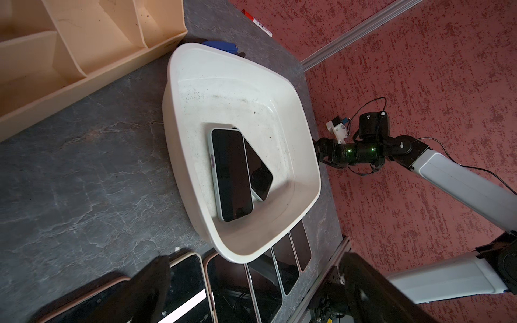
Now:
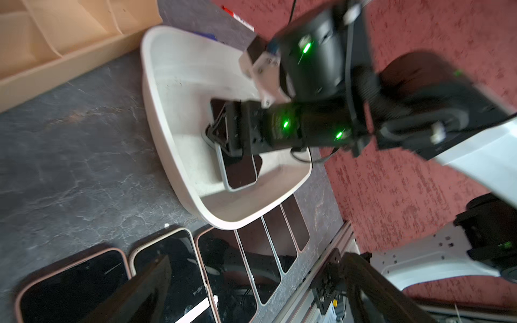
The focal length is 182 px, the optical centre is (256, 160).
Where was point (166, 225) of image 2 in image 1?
[177, 249]
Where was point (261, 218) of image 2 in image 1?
hidden
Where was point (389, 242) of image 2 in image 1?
[386, 262]
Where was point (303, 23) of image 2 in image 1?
moved
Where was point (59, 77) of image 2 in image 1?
[80, 94]
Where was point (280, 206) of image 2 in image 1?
hidden
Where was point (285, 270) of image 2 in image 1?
[287, 292]
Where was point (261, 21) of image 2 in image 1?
[280, 27]
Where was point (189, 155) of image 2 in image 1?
[203, 173]
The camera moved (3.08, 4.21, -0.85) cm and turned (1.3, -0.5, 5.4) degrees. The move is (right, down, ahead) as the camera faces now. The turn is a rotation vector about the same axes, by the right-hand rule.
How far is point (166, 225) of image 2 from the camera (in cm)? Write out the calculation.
Match in image 1: (177, 249)
Lens distortion: small, but non-square pixels can throw off triangulation
Depth ≈ 24.7 cm
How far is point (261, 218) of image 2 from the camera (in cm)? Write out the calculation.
Match in image 1: hidden, so can't triangulate
Depth ≈ 37.1 cm
